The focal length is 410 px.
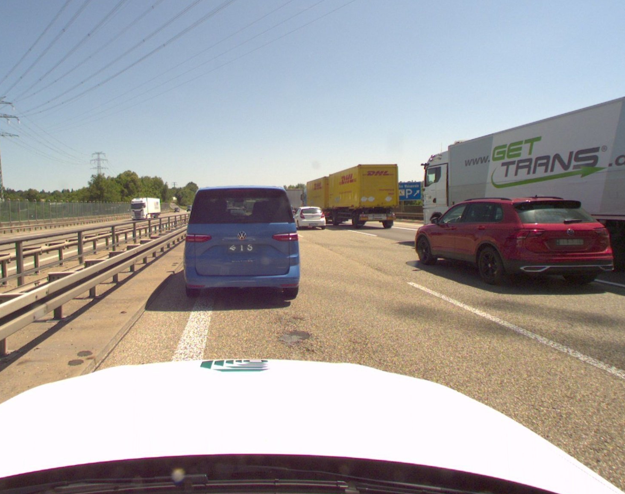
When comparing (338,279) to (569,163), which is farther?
(569,163)

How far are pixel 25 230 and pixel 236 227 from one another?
47.1 meters

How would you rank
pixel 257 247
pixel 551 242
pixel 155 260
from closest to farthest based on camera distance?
pixel 257 247
pixel 551 242
pixel 155 260

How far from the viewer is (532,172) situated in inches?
481

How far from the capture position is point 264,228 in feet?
20.7

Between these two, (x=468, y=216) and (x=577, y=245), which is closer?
(x=577, y=245)

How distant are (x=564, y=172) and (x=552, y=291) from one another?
443 cm

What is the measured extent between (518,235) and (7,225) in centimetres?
4629

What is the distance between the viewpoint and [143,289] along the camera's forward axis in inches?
274

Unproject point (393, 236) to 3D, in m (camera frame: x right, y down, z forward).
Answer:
(3.52, -0.52, 20.48)

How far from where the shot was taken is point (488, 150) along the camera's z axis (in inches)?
552

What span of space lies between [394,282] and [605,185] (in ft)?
17.3

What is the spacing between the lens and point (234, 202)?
20.4 feet

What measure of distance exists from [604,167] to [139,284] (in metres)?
10.1

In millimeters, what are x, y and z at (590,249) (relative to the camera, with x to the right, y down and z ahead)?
(4507, -13, 8095)

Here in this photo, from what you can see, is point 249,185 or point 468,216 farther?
point 468,216

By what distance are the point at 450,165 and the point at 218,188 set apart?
462 inches

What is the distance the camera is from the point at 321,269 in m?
10.1

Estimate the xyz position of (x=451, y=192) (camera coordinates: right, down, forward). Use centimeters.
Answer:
(478, -198, 1612)

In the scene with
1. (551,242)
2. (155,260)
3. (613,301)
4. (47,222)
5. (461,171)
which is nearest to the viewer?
(613,301)

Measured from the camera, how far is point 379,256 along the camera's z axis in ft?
42.0

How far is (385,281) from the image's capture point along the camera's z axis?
8642 millimetres

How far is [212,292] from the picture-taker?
20.3 feet
